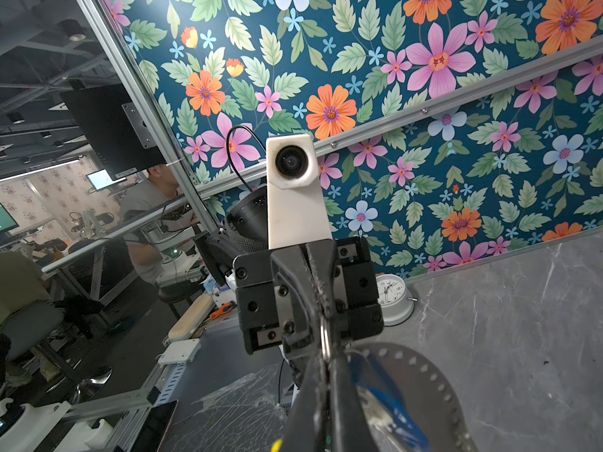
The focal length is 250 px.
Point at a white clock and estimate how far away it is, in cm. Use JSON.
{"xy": [396, 303], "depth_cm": 57.6}
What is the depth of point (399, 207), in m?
0.685
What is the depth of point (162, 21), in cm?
52.9
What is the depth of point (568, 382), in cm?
38.5
